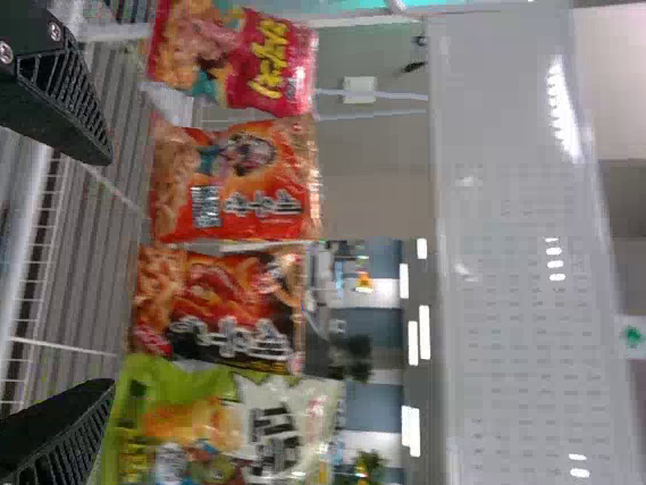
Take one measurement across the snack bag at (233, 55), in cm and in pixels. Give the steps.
True size ≈ 21.5 cm
Edges: (151, 37), (313, 73)
Apparent size = √((313 − 151)² + (73 − 37)²) = 166 px
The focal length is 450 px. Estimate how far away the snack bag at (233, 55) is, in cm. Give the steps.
Depth = focal length × true size / apparent size = 450 × 21.5 / 166 = 58.3 cm
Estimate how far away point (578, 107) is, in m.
0.57
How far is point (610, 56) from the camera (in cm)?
164.5
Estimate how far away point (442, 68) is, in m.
0.60
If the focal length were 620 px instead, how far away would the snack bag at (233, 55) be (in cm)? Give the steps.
Depth = focal length × true size / apparent size = 620 × 21.5 / 166 = 80.3 cm
